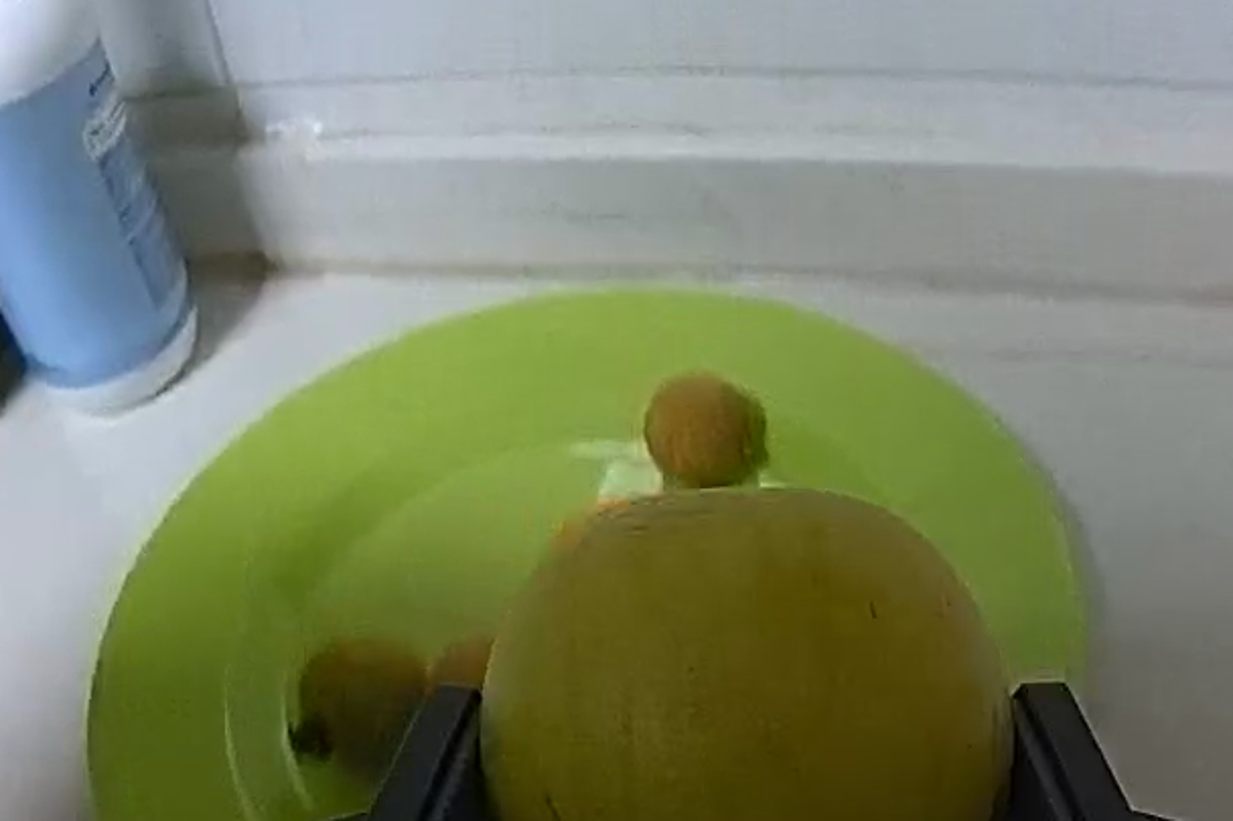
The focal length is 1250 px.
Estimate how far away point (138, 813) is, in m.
0.23
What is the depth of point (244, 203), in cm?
39.1
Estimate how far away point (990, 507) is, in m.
0.28
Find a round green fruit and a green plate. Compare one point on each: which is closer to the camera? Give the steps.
Round green fruit: at (745, 704), depth: about 9.7 cm
Green plate: at (396, 495), depth: about 30.9 cm
Depths: 9.7 < 30.9
Closer to the camera: round green fruit
